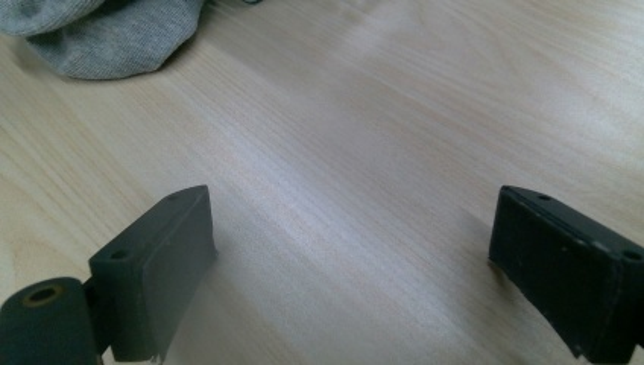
In camera coordinates, the crumpled grey sock at pixel (x=107, y=38) has a depth of 0.128 metres.
Along the viewing axis, point (x=123, y=93) lies beyond point (x=173, y=315) by 0.066 metres.
The distance between the lens and the pale wooden tabletop at pixel (x=365, y=152) is 0.117 metres.
Along the camera's viewing axis, point (x=541, y=218) is 0.071 metres out.
Point (x=269, y=102) sits 0.129 metres from the camera.
